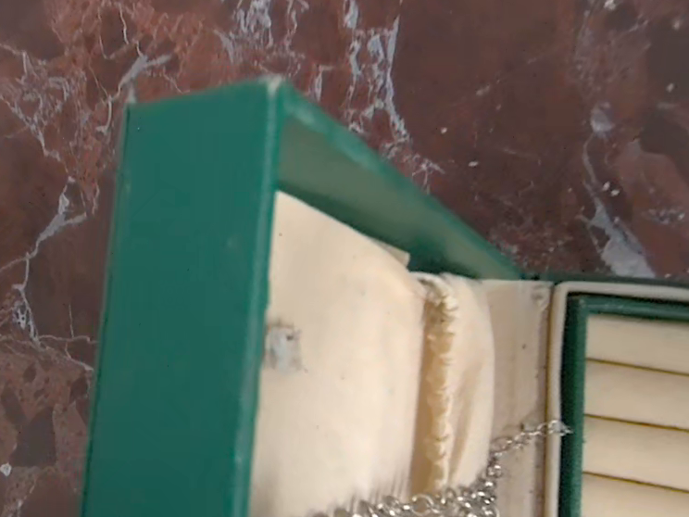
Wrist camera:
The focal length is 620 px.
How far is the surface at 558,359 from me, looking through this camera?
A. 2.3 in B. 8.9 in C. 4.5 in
B
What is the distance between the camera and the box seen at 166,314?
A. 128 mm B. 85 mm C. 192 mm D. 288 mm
B
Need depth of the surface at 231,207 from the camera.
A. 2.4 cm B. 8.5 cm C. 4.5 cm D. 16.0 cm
B
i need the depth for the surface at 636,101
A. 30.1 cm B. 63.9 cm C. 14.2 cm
A
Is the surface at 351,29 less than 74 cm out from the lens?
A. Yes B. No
A
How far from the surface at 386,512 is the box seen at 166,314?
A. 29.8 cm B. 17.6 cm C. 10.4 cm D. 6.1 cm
C
